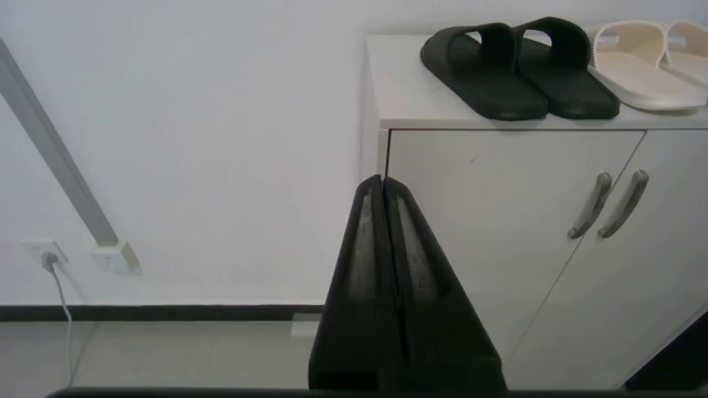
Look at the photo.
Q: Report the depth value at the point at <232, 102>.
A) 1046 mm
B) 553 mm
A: B
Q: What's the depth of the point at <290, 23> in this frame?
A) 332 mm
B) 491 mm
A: B
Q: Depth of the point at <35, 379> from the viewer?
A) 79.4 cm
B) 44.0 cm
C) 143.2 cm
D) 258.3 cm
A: A
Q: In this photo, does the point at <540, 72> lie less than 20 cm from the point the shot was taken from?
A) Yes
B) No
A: B
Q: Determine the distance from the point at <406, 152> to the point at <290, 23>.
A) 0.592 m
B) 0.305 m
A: B
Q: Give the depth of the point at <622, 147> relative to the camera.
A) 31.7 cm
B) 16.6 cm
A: A
